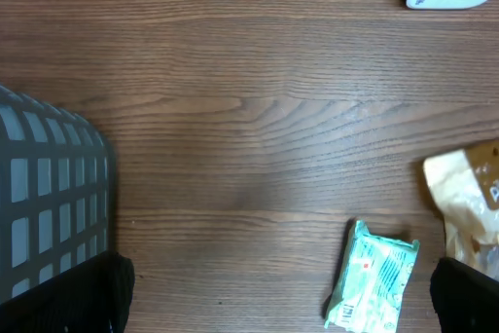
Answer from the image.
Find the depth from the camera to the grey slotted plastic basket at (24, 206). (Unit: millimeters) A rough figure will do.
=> 181 millimeters.
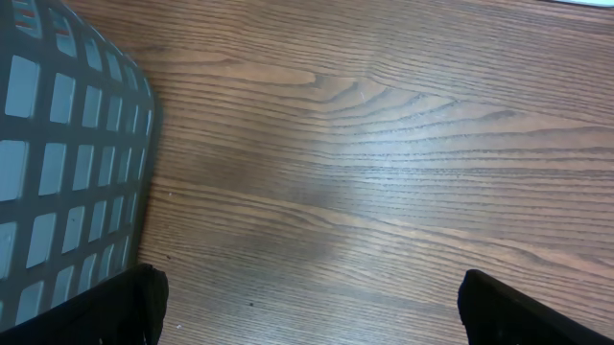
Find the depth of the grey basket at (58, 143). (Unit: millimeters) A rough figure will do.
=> 154 millimeters.
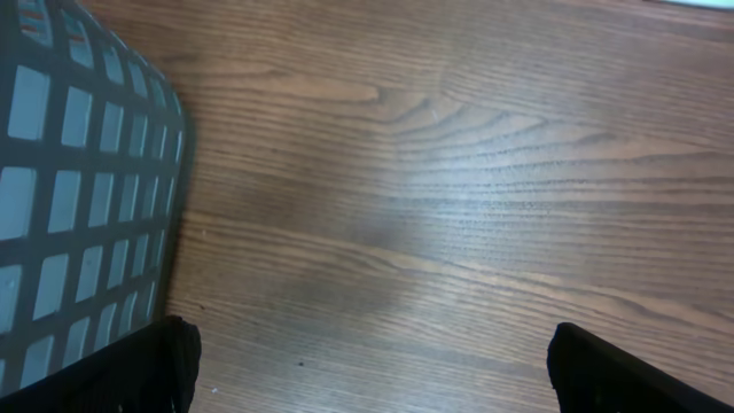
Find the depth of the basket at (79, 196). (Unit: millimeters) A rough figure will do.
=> 161 millimeters.
